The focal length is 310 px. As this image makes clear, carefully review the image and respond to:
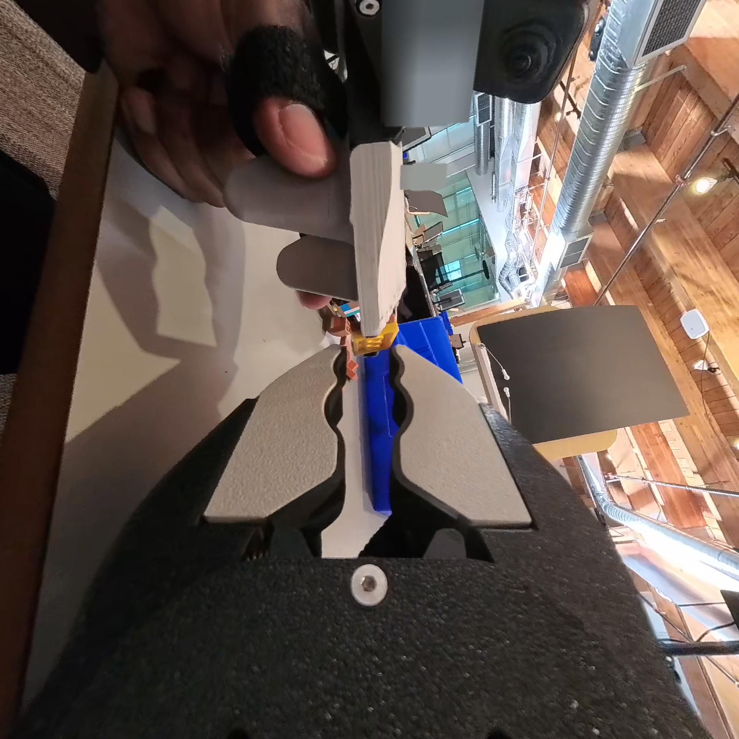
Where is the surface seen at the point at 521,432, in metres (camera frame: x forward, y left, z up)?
(0.656, -0.321, -0.134)

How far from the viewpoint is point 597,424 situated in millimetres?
652

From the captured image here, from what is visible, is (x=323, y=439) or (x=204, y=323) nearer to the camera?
(x=323, y=439)

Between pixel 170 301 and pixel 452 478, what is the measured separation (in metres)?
0.14

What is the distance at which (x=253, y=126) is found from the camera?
0.312 ft

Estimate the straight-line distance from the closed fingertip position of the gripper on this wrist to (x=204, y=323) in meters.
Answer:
0.08

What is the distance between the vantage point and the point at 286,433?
8.3cm

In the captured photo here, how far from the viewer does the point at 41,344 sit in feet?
0.32

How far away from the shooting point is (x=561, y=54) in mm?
134

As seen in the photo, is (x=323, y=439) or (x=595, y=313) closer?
(x=323, y=439)

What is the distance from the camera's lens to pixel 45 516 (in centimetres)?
8.1

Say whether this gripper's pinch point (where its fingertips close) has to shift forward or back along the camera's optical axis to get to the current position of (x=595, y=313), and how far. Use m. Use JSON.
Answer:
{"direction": "forward", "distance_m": 0.601}

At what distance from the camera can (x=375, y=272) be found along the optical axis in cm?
9.9

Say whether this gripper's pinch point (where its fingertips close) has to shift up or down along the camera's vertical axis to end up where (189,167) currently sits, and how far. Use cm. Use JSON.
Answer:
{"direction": "up", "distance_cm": 7.9}

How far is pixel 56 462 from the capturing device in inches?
3.41

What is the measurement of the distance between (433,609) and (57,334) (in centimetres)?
13.1

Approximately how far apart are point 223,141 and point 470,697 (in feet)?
0.57

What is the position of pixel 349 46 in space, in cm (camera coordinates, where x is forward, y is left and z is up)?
(9.6, 0.6, 10.0)

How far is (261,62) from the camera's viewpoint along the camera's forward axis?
87mm

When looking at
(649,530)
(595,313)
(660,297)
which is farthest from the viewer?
(649,530)

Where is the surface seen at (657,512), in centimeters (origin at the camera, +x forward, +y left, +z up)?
(491.6, -456.2, -227.3)

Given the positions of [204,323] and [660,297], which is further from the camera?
[660,297]

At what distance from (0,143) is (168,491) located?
4.003 feet

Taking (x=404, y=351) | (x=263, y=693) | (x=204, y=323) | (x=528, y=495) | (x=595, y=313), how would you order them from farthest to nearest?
1. (x=595, y=313)
2. (x=204, y=323)
3. (x=404, y=351)
4. (x=528, y=495)
5. (x=263, y=693)

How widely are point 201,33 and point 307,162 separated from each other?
70 millimetres

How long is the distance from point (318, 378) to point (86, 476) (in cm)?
7.4

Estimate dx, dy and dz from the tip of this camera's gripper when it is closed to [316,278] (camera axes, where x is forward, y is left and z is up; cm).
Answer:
(1.1, 2.6, 3.7)
